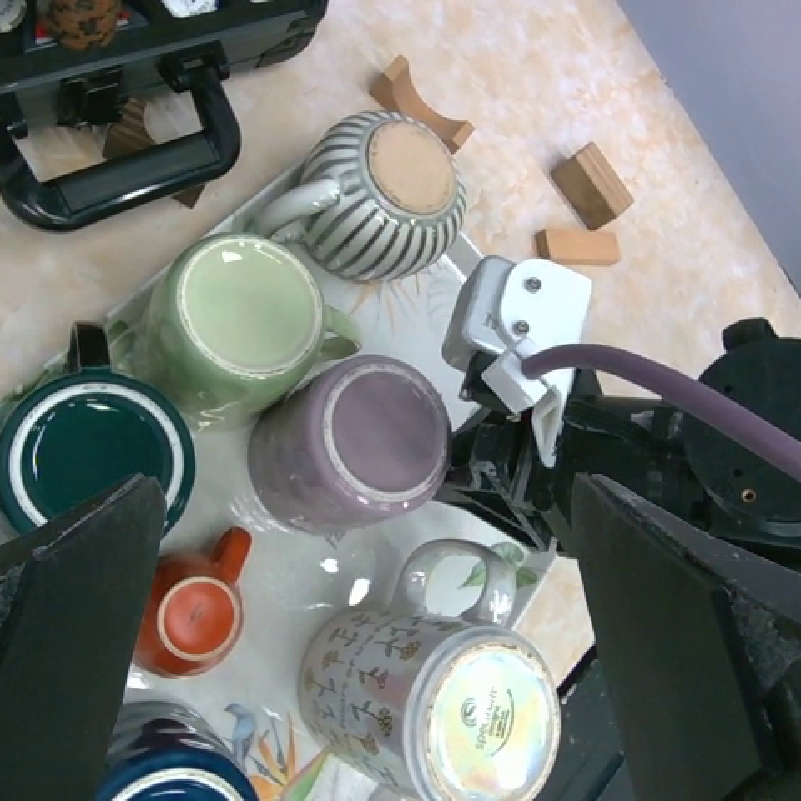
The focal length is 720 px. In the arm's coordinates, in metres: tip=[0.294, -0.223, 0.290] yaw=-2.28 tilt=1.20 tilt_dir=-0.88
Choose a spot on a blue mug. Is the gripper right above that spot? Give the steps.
Blue mug: at (167, 755)
Going straight down, the gripper lands at: (152, 570)
Error right in the picture ≈ 0.000 m
Error up in the picture ≈ -0.078 m
Picture right, in the arm's axes = (cos(yaw), sin(yaw)) = (cos(-2.28), sin(-2.28)) = (-0.651, -0.759)
Picture up, in the arm's axes = (-sin(yaw), cos(yaw)) = (0.759, -0.651)
Move = error right × picture right + error up × picture up = 0.000 × (-0.651, -0.759) + (-0.078) × (0.759, -0.651) = (-0.059, 0.051) m
Target = tip + move = (0.294, -0.223) + (-0.059, 0.051) = (0.235, -0.172) m
Length of the move = √((-0.059)² + 0.051²) = 0.078 m
Lined up (within 0.02 m)? 0.078 ≥ 0.02, so no
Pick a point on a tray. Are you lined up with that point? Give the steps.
Tray: at (309, 574)
Going straight down, the gripper lands at: (152, 570)
Error right in the picture ≈ 0.088 m
Error up in the picture ≈ 0.000 m
Picture right, in the arm's axes = (cos(yaw), sin(yaw)) = (cos(-2.28), sin(-2.28)) = (-0.651, -0.759)
Picture up, in the arm's axes = (-sin(yaw), cos(yaw)) = (0.759, -0.651)
Move = error right × picture right + error up × picture up = 0.088 × (-0.651, -0.759) + 0.000 × (0.759, -0.651) = (-0.057, -0.067) m
Target = tip + move = (0.294, -0.223) + (-0.057, -0.067) = (0.237, -0.290) m
Length of the move = √((-0.057)² + (-0.067)²) = 0.088 m
Lined up (within 0.02 m)? 0.088 ≥ 0.02, so no
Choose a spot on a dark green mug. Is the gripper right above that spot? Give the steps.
Dark green mug: at (94, 429)
Going straight down, the gripper lands at: (152, 570)
Error right in the picture ≈ -0.044 m
Error up in the picture ≈ 0.051 m
Picture right, in the arm's axes = (cos(yaw), sin(yaw)) = (cos(-2.28), sin(-2.28)) = (-0.651, -0.759)
Picture up, in the arm's axes = (-sin(yaw), cos(yaw)) = (0.759, -0.651)
Move = error right × picture right + error up × picture up = -0.044 × (-0.651, -0.759) + 0.051 × (0.759, -0.651) = (0.067, 0.000) m
Target = tip + move = (0.294, -0.223) + (0.067, 0.000) = (0.361, -0.223) m
Length of the move = √(0.067² + 0.000²) = 0.067 m
Lined up (within 0.02 m)? 0.067 ≥ 0.02, so no
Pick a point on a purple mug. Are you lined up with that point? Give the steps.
Purple mug: at (349, 443)
Going straight down, the gripper lands at: (152, 570)
Error right in the picture ≈ 0.068 m
Error up in the picture ≈ 0.054 m
Picture right, in the arm's axes = (cos(yaw), sin(yaw)) = (cos(-2.28), sin(-2.28)) = (-0.651, -0.759)
Picture up, in the arm's axes = (-sin(yaw), cos(yaw)) = (0.759, -0.651)
Move = error right × picture right + error up × picture up = 0.068 × (-0.651, -0.759) + 0.054 × (0.759, -0.651) = (-0.003, -0.087) m
Target = tip + move = (0.294, -0.223) + (-0.003, -0.087) = (0.291, -0.310) m
Length of the move = √((-0.003)² + (-0.087)²) = 0.087 m
Lined up (within 0.02 m)? 0.087 ≥ 0.02, so no
